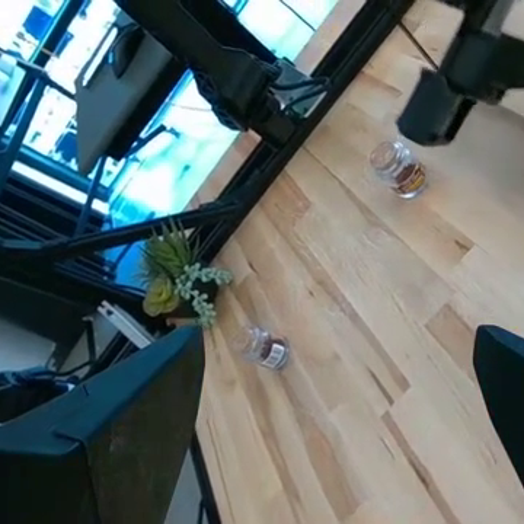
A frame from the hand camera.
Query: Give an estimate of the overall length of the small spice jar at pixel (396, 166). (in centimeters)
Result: About 6.7 cm, I think.
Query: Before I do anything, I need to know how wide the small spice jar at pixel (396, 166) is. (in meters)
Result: Approximately 0.040 m.
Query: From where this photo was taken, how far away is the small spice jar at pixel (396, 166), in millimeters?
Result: Roughly 483 mm.
